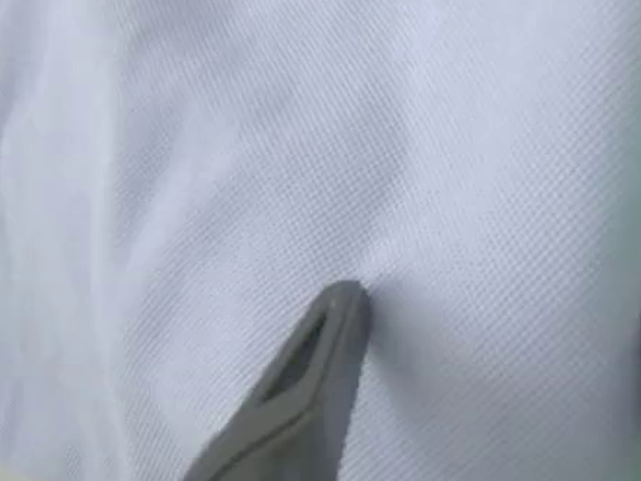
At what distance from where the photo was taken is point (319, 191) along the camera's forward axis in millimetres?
129

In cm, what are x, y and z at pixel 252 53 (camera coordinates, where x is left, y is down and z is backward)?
(1.3, -3.6, -14.4)

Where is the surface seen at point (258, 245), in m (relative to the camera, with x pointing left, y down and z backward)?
(0.011, 0.001, -0.139)

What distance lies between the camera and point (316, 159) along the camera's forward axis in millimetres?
130

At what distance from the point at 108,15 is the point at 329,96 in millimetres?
62

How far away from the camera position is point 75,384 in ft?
0.634

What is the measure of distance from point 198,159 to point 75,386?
74 mm

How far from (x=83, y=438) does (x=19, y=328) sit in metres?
0.038

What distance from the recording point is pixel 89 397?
188mm

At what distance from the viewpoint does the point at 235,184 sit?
0.144 m

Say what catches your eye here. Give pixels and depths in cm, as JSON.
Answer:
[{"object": "garment", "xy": [306, 126], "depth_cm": 13.3}]

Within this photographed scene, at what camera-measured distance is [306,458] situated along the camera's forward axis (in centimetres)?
8.5

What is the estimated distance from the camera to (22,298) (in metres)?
0.211

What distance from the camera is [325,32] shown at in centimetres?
13.2
